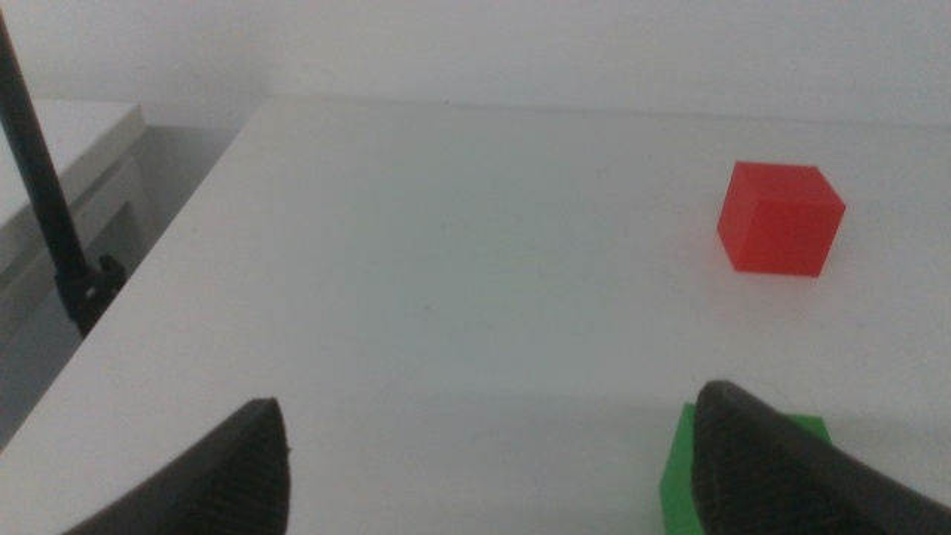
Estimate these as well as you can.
<question>how far the red cube from gripper fingers</question>
<answer>Approximately 13.2 inches.</answer>
<question>How far is it, along the gripper's heading, from the fingertips to the thin dark pole?</question>
<answer>The thin dark pole: 12.4 inches.</answer>
<question>sideways move needed to align with the thin dark pole?</question>
<answer>I'd say 10.9 inches left.</answer>
